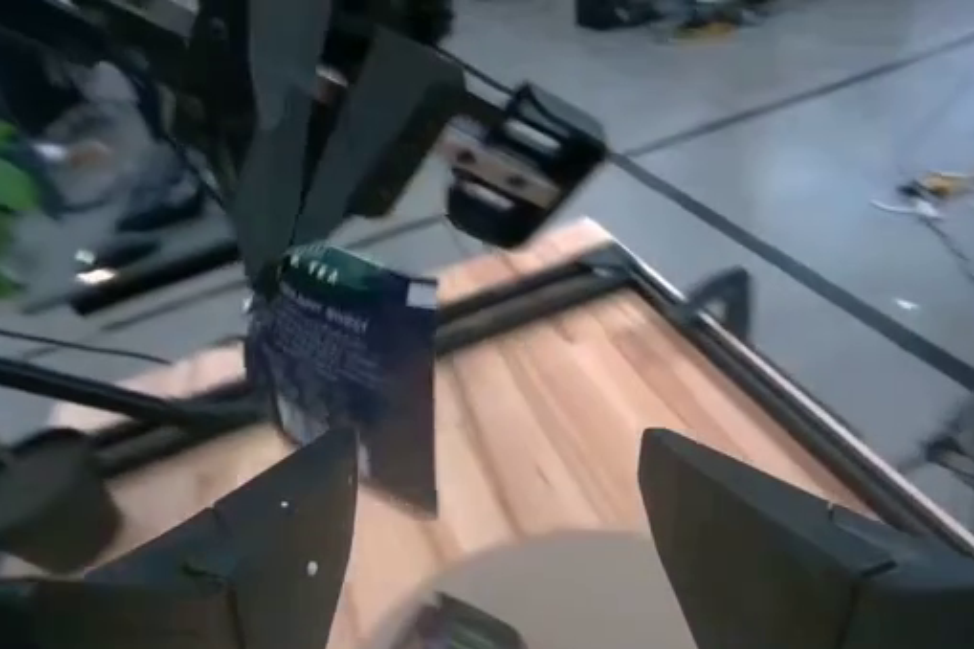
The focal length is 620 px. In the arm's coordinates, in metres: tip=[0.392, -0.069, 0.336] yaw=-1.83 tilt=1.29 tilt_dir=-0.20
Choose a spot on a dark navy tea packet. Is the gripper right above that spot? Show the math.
Dark navy tea packet: pixel (339, 309)
Going straight down, the gripper lands: below the picture
Gap right in the picture ≈ -0.031 m
Gap up in the picture ≈ 0.034 m
Picture right, in the arm's axes = (cos(yaw), sin(yaw)) = (cos(-1.83), sin(-1.83)) = (-0.256, -0.967)
Picture up, in the arm's axes = (-sin(yaw), cos(yaw)) = (0.967, -0.256)
Move = gap right × picture right + gap up × picture up = -0.031 × (-0.256, -0.967) + 0.034 × (0.967, -0.256) = (0.041, 0.021) m
Goal = tip + move = (0.392, -0.069) + (0.041, 0.021) = (0.433, -0.048) m
Length of the move = √(0.041² + 0.021²) = 0.046 m
Lined up (within 0.02 m)? 0.046 ≥ 0.02, so no
